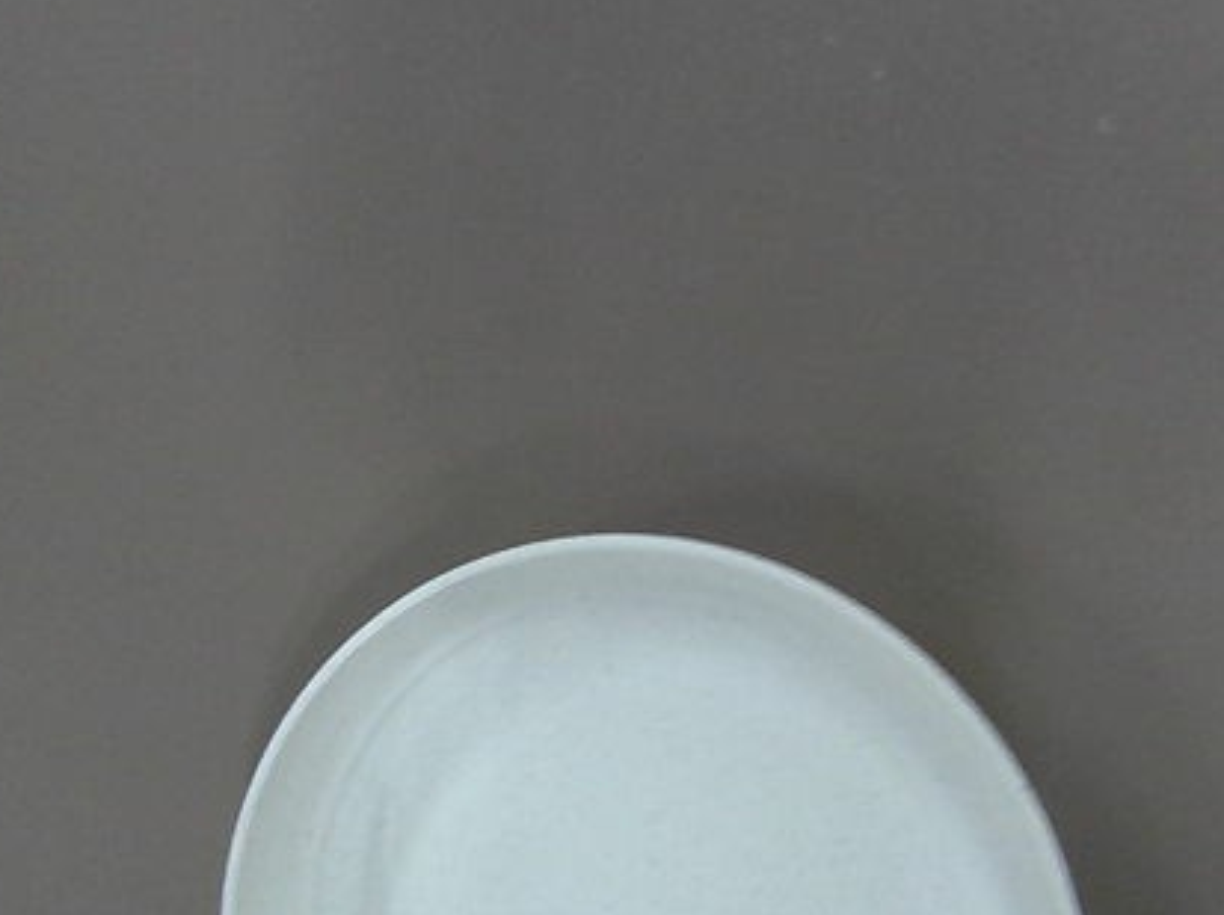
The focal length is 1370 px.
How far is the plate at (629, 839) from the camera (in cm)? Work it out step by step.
Actual size ≈ 19.2 cm
Opposite edges: (226, 872), (1065, 872)
Size in pixels = 1065 − 226 = 839 px
Depth = focal length × actual size / size in pixels = 1370 × 19.2 / 839 = 31.4 cm
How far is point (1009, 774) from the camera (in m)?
0.28
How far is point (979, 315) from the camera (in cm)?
31.3
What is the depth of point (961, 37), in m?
0.31
